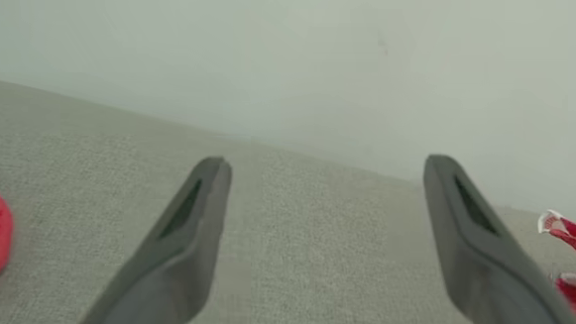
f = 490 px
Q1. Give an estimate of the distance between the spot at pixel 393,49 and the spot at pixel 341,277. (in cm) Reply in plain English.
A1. Estimated: 36.8cm.

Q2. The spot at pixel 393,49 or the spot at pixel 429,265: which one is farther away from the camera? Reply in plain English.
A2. The more distant is the spot at pixel 393,49.

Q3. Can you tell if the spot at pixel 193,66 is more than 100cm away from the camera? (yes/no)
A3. no

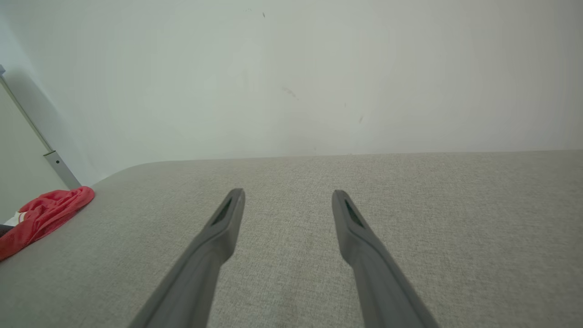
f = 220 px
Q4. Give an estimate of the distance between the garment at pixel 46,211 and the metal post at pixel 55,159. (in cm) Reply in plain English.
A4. Estimated: 79.3cm.

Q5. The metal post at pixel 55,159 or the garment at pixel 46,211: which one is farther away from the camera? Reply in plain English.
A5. The more distant is the metal post.

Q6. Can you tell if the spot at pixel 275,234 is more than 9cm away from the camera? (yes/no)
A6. yes

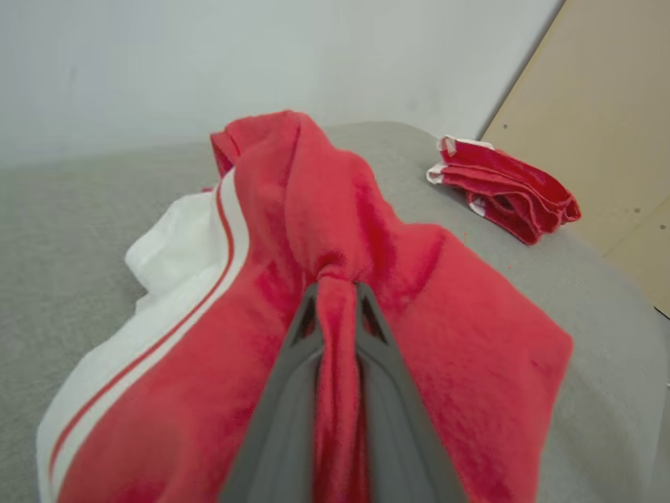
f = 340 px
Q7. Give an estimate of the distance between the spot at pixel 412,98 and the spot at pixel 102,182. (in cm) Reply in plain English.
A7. Estimated: 78.4cm.

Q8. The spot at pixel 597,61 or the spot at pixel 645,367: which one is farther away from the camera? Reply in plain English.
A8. The more distant is the spot at pixel 597,61.

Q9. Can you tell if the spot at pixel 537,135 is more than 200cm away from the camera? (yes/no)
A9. no

